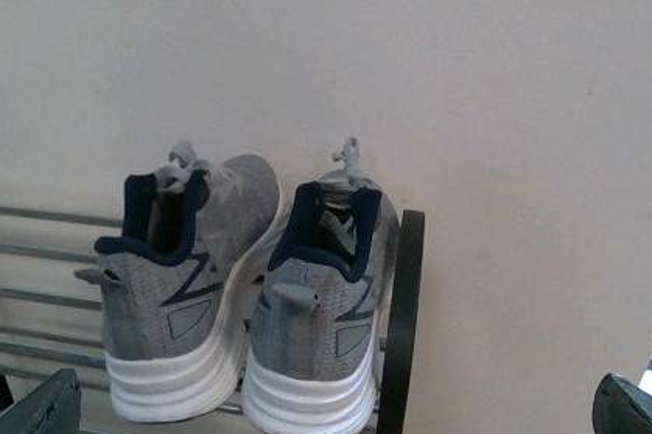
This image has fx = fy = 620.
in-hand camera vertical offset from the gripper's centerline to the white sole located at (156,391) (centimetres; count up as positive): -17.8
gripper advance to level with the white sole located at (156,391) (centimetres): 19.2
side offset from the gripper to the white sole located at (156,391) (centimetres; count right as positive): -8.3
